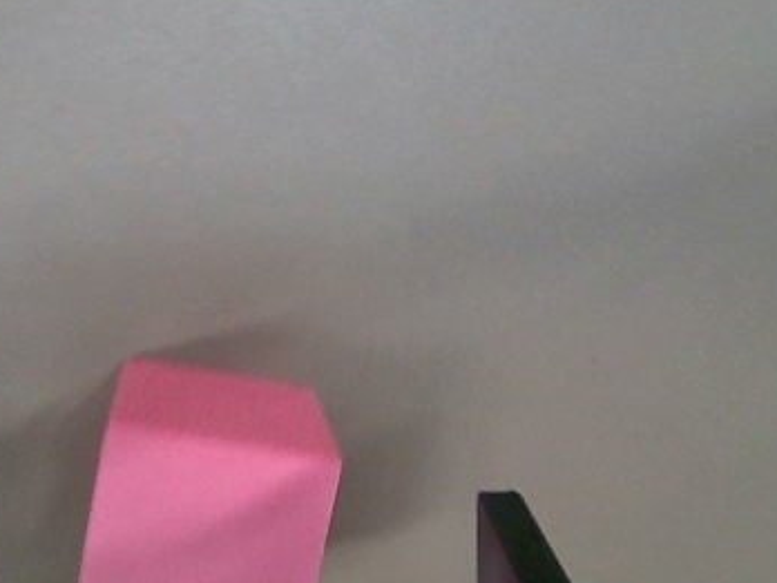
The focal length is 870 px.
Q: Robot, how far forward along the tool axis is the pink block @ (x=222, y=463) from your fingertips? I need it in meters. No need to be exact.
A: roughly 0.05 meters
